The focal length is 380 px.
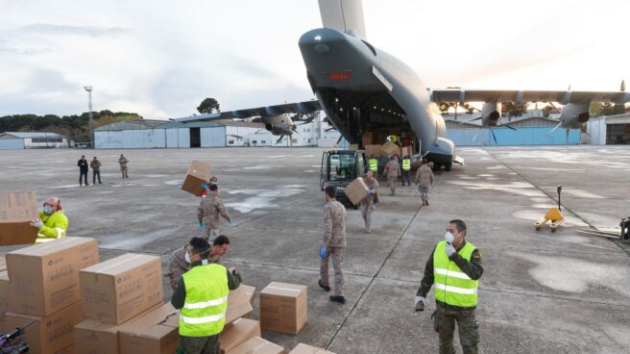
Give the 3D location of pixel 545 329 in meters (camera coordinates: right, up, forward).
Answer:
(3.00, -1.98, 4.98)

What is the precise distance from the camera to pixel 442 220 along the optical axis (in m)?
11.1

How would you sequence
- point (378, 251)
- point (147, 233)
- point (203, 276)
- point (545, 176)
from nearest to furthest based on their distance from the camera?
point (203, 276) < point (378, 251) < point (147, 233) < point (545, 176)

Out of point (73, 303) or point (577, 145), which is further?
point (577, 145)

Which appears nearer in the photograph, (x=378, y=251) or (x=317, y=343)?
(x=317, y=343)

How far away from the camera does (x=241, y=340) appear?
405 centimetres

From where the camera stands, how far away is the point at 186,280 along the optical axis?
132 inches

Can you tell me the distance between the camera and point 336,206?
6137 millimetres

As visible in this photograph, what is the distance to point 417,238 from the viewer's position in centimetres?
933

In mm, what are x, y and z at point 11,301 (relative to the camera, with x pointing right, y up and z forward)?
(-3281, -1342, 4125)

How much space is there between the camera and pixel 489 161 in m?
34.7

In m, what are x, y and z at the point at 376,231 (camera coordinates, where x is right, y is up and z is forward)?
(1.63, -1.43, 10.07)

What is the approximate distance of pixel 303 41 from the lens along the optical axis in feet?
45.3

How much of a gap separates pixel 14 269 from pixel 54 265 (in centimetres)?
40

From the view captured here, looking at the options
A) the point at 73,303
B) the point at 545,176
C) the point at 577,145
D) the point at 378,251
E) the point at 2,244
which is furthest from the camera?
the point at 577,145

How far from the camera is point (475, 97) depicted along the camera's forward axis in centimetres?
2339

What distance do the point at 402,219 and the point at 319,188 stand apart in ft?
23.9

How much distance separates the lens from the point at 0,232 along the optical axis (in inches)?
231

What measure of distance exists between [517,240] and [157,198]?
13.2 m

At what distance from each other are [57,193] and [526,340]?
768 inches

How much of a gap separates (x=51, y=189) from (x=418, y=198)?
17.9 metres

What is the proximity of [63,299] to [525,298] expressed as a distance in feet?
20.6

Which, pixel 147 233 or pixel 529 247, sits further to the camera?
pixel 147 233
